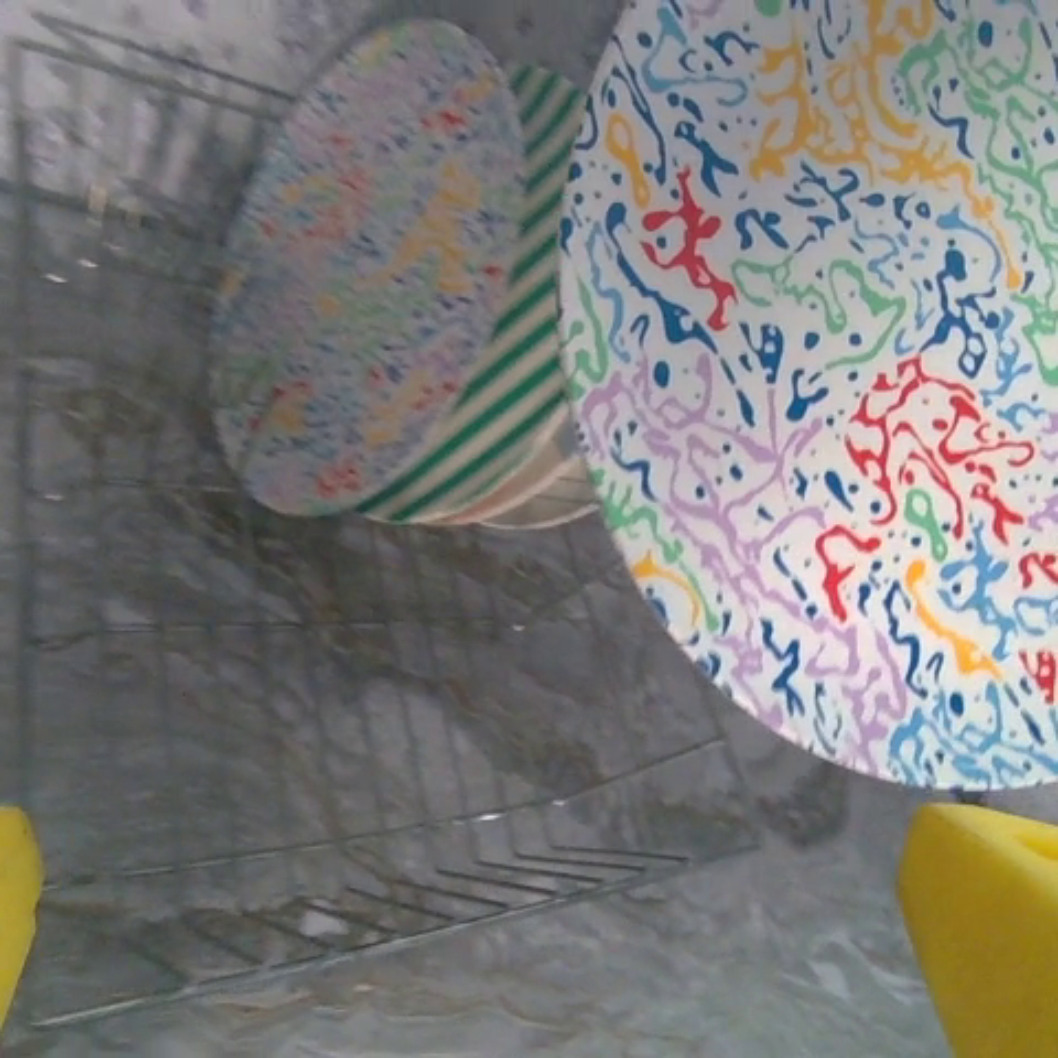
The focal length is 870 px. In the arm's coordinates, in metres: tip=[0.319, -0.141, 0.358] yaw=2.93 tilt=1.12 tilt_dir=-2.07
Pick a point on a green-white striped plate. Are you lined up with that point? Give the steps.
Green-white striped plate: at (512, 373)
Where the gripper would land if it went straight down: (33, 1035)
Offset right in the image ≈ 0.126 m
Offset up in the image ≈ 0.279 m
Image right, in the arm's axes = (cos(yaw), sin(yaw)) = (cos(2.93), sin(2.93)) = (-0.978, 0.210)
Image up, in the arm's axes = (-sin(yaw), cos(yaw)) = (-0.210, -0.978)
Move = offset right × image right + offset up × image up = 0.126 × (-0.978, 0.210) + 0.279 × (-0.210, -0.978) = (-0.182, -0.246) m
New position = tip + move = (0.319, -0.141) + (-0.182, -0.246) = (0.137, -0.387) m
Distance to move = √((-0.182)² + (-0.246)²) = 0.306 m
Lined up (within 0.02 m)? 0.306 ≥ 0.02, so no
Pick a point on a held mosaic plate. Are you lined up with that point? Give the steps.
Held mosaic plate: at (865, 373)
Where the gripper would land if it went straight down: (33, 1035)
Offset right in the image ≈ 0.117 m
Offset up in the image ≈ 0.132 m
Image right, in the arm's axes = (cos(yaw), sin(yaw)) = (cos(2.93), sin(2.93)) = (-0.978, 0.210)
Image up, in the arm's axes = (-sin(yaw), cos(yaw)) = (-0.210, -0.978)
Move = offset right × image right + offset up × image up = 0.117 × (-0.978, 0.210) + 0.132 × (-0.210, -0.978) = (-0.142, -0.105) m
New position = tip + move = (0.319, -0.141) + (-0.142, -0.105) = (0.177, -0.246) m
Distance to move = √((-0.142)² + (-0.105)²) = 0.177 m
Lined up (within 0.02 m)? 0.177 ≥ 0.02, so no
